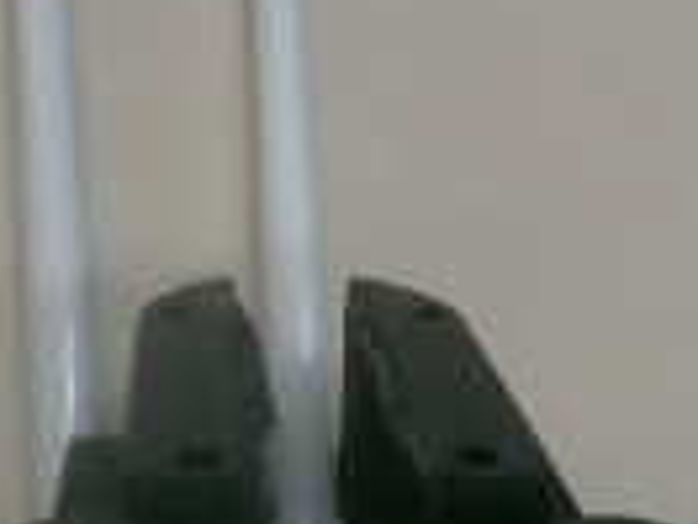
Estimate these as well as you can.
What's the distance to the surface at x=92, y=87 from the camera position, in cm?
About 12.3 centimetres from the camera.
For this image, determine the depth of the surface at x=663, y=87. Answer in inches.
Roughly 6.1 inches.
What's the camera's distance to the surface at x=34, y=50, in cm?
Close to 12.1 centimetres.
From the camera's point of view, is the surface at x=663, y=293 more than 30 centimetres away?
No.
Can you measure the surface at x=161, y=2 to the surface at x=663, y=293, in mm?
Close to 68 millimetres.
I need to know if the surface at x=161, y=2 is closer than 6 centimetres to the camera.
No.
